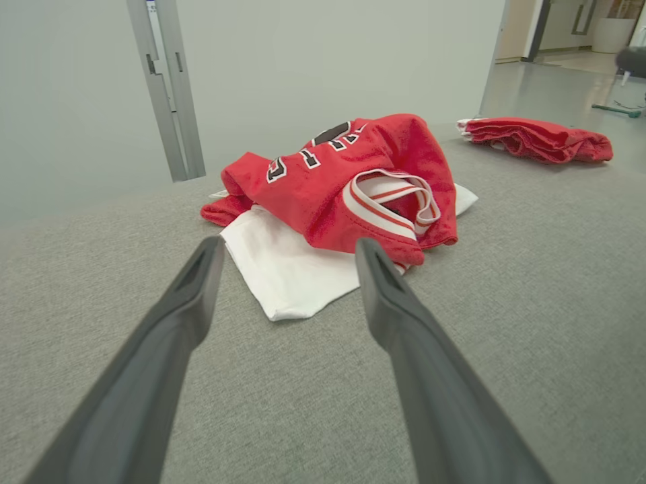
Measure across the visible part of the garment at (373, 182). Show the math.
Real size ≈ 19.9 cm
Edge pixels: (241, 156), (455, 199)
Size in the image = √((455 − 241)² + (199 − 156)²) = 218 px
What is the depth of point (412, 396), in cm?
6.7
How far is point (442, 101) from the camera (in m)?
1.023
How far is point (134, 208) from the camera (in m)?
0.385
